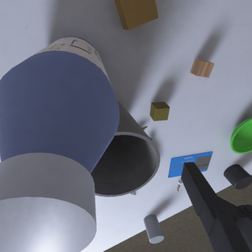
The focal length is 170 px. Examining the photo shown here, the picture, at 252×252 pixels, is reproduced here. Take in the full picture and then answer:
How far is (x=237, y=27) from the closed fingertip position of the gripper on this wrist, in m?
0.232

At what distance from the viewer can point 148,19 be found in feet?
0.521

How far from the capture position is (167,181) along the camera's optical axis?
346 millimetres

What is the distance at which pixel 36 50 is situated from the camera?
0.588 feet

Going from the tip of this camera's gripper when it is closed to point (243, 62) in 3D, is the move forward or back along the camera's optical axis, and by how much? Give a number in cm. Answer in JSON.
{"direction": "forward", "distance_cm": 10.8}

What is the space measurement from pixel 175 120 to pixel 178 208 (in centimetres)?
25.8

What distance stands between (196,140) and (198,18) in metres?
0.188

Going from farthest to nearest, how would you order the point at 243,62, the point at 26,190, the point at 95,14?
the point at 243,62
the point at 95,14
the point at 26,190

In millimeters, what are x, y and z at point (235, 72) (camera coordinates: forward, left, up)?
(243, -158, 78)

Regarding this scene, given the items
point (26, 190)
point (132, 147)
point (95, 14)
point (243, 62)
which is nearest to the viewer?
point (26, 190)

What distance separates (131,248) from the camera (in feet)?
7.331

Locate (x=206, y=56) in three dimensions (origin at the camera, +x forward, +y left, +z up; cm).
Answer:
(22.2, -10.6, 9.1)

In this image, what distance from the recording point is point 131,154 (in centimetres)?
20.7

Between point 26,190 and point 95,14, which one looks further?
point 95,14

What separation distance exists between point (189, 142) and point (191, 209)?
2.084 meters

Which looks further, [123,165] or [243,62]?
[243,62]

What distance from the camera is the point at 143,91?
230 mm

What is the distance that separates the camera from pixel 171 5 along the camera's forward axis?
0.602 feet

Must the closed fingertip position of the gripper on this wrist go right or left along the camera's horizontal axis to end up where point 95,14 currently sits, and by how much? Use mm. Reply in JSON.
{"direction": "left", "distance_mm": 22}

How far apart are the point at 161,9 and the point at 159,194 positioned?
1.090ft

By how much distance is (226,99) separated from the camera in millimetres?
265

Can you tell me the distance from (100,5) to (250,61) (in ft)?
0.707

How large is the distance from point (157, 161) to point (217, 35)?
0.176 meters

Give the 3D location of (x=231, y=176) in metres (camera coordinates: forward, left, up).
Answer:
(0.348, -0.218, -0.105)

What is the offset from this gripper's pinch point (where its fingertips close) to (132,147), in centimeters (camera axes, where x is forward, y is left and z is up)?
(8.0, -1.8, 0.8)

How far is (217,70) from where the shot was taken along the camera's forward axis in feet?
0.773
